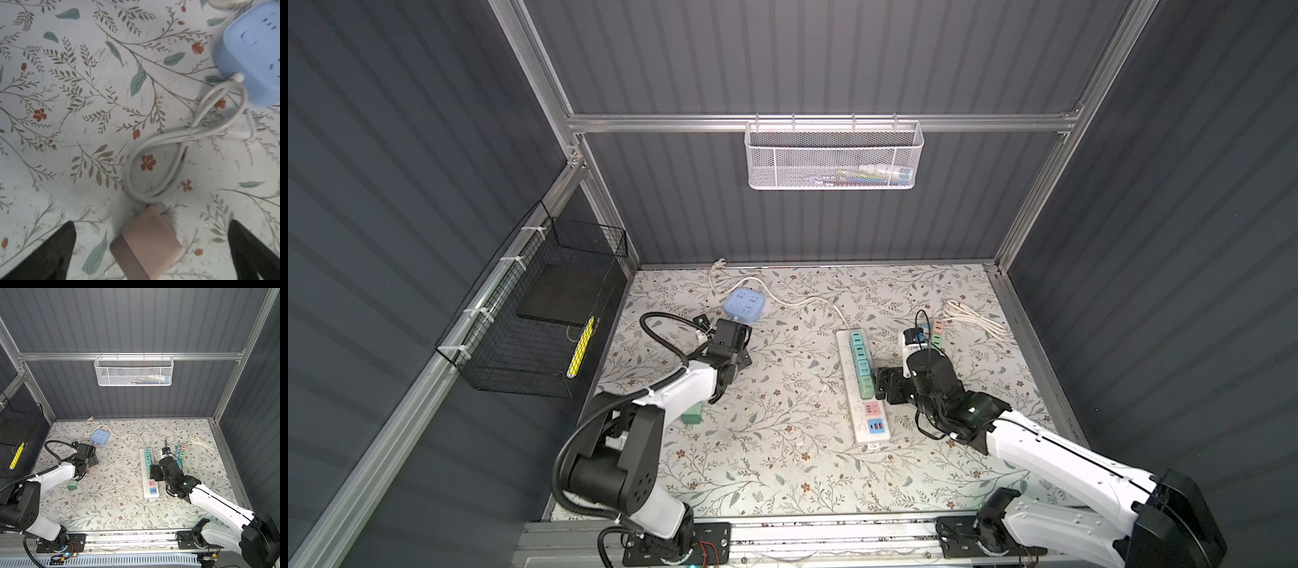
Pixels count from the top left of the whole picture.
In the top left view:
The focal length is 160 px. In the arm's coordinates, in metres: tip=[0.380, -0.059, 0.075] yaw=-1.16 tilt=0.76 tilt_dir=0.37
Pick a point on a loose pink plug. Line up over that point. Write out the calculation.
Loose pink plug: at (145, 242)
Going straight down, the gripper lands at: (148, 220)
Offset right in the image ≈ -0.002 m
Offset up in the image ≈ -0.014 m
Image right, in the arm's axes = (cos(yaw), sin(yaw)) = (cos(-1.16), sin(-1.16)) = (0.399, -0.917)
Image up, in the arm's axes = (-sin(yaw), cos(yaw)) = (0.917, 0.399)
Move = offset right × image right + offset up × image up = -0.002 × (0.399, -0.917) + (-0.014) × (0.917, 0.399) = (-0.014, -0.004) m
Goal = tip + move = (0.380, -0.059) + (-0.014, -0.004) = (0.366, -0.063) m
Distance to move = √((-0.014)² + (-0.004)²) = 0.015 m
Lined up before the move (within 0.02 m)? 0.015 < 0.02, so yes
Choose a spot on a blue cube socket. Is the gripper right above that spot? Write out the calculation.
Blue cube socket: at (271, 53)
Going straight down, the gripper lands at: (148, 220)
Offset right in the image ≈ 0.129 m
Offset up in the image ≈ 0.151 m
Image right, in the arm's axes = (cos(yaw), sin(yaw)) = (cos(-1.16), sin(-1.16)) = (0.399, -0.917)
Image up, in the arm's axes = (-sin(yaw), cos(yaw)) = (0.917, 0.399)
Move = offset right × image right + offset up × image up = 0.129 × (0.399, -0.917) + 0.151 × (0.917, 0.399) = (0.190, -0.058) m
Goal = tip + move = (0.380, -0.059) + (0.190, -0.058) = (0.570, -0.117) m
Distance to move = √(0.190² + (-0.058)²) = 0.199 m
Lined up (within 0.02 m)? 0.199 ≥ 0.02, so no
